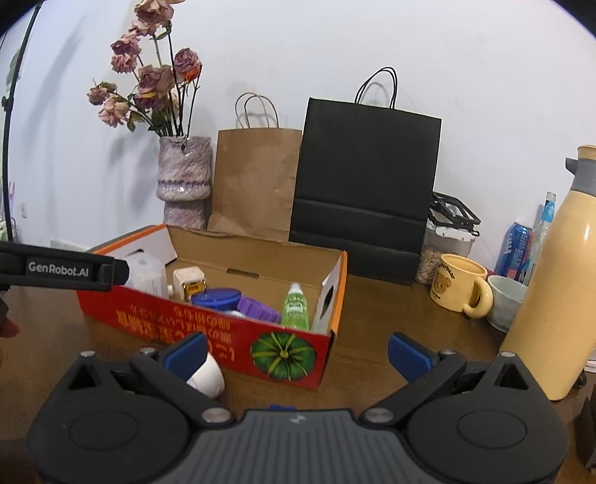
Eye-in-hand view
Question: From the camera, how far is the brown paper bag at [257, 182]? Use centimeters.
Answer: 57.0 cm.

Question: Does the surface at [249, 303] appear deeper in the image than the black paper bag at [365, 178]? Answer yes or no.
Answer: No.

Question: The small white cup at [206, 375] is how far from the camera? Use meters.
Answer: 0.204 m.

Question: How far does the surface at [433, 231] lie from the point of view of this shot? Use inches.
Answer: 18.8 in.

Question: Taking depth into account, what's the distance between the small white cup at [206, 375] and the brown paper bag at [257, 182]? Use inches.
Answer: 17.9 in.

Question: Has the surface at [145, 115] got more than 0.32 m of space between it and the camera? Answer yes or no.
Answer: Yes.

